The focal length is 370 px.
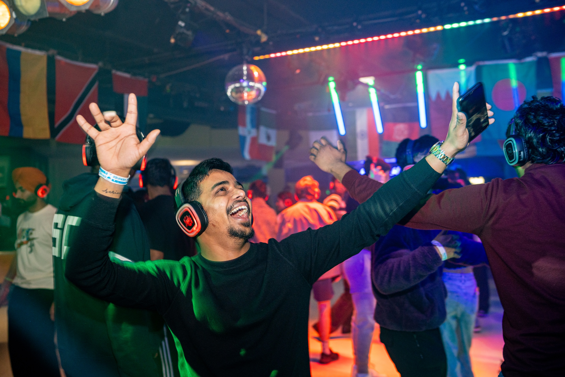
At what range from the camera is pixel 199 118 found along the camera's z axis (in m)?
8.45

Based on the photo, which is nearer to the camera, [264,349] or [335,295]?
[264,349]

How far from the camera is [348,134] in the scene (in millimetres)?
13250

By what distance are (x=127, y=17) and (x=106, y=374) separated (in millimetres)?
5345

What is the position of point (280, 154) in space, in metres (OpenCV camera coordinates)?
(-0.06, -1.23, 13.20)

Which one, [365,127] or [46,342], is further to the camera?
[365,127]

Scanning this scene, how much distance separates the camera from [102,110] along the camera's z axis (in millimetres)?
6340

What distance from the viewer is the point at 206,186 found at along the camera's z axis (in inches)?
63.0

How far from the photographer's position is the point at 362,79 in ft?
27.5

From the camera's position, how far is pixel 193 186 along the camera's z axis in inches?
64.2

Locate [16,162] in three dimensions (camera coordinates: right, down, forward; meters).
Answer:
(-6.63, -0.64, 9.09)

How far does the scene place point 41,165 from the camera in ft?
31.6

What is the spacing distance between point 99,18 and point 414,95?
331 inches

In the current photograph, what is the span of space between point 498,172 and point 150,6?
10.5 m

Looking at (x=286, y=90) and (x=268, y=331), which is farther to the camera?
(x=286, y=90)

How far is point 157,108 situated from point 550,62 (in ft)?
23.3

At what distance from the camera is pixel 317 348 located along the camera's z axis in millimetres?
4375

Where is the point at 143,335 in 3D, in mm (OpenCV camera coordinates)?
(-757, 802, 1996)

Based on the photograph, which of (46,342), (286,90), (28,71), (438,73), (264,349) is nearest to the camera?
(264,349)

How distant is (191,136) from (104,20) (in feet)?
16.8

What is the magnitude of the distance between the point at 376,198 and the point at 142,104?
6214mm

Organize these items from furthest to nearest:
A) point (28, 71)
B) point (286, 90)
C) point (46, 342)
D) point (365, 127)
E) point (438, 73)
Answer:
point (365, 127)
point (286, 90)
point (438, 73)
point (28, 71)
point (46, 342)

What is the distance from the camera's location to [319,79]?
7.18 meters
